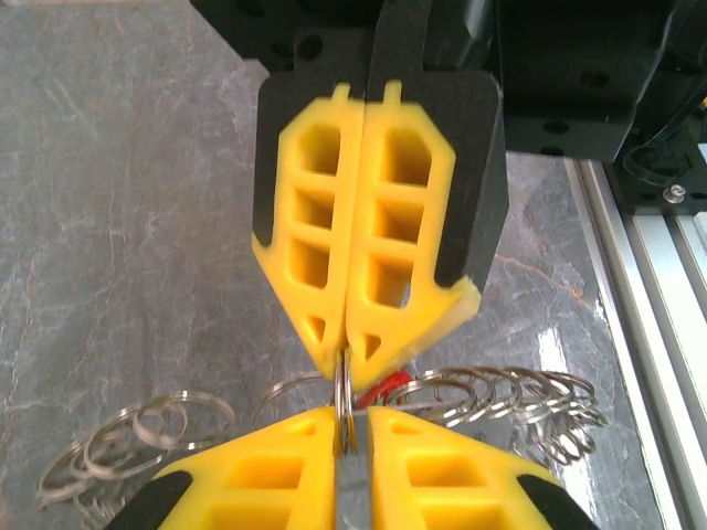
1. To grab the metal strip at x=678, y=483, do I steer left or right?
Right, no doubt.
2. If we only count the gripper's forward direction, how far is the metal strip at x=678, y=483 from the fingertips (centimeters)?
Estimated 9.1 centimeters.
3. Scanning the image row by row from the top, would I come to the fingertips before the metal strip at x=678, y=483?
Yes.
